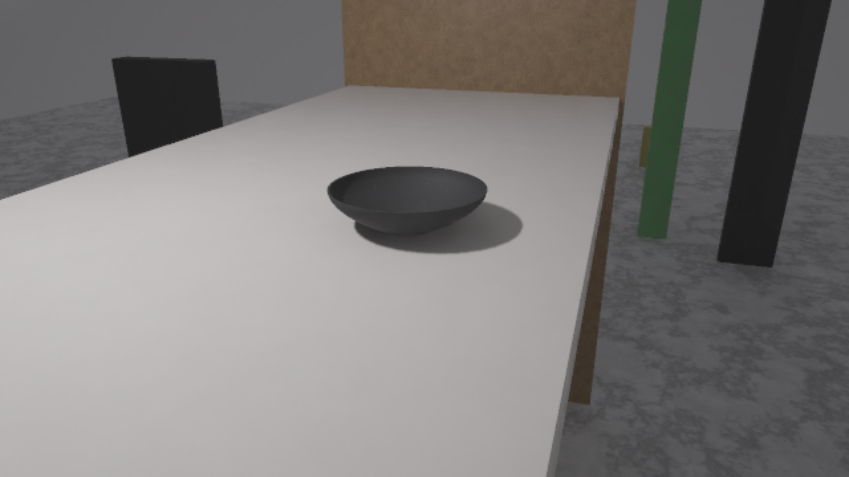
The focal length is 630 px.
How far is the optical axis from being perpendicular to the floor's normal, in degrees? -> 22°.
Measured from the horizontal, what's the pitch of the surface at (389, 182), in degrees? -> 46°.
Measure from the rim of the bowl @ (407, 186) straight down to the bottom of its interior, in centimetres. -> 3 cm.
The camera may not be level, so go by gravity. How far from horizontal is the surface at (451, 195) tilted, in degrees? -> 37°.
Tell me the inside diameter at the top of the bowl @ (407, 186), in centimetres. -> 14 cm.
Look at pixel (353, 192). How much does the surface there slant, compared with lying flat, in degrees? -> 43°.
